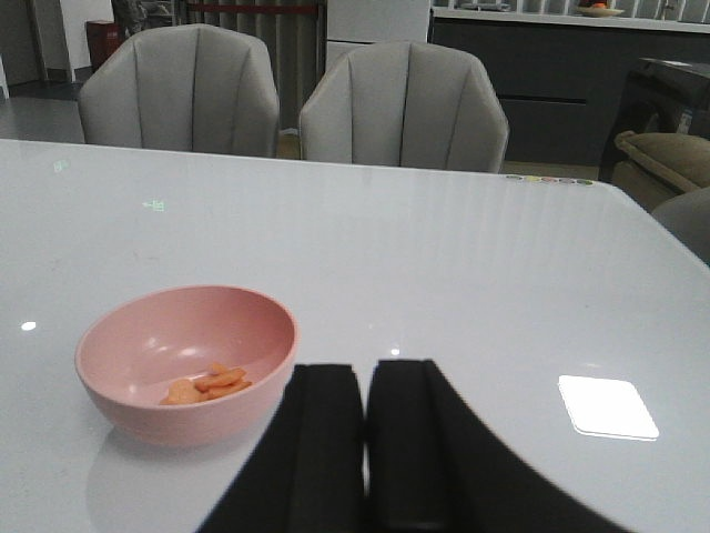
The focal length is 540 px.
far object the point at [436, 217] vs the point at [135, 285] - the point at [436, 217]
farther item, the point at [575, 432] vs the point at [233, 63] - the point at [233, 63]
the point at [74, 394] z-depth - 38 centimeters
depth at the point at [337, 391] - 11 centimeters
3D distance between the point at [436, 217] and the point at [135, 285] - 38 centimeters
